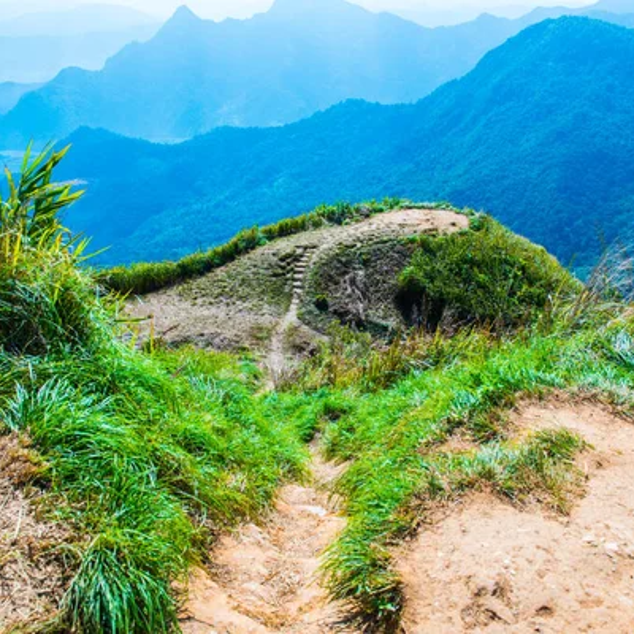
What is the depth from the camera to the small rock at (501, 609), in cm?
225.0
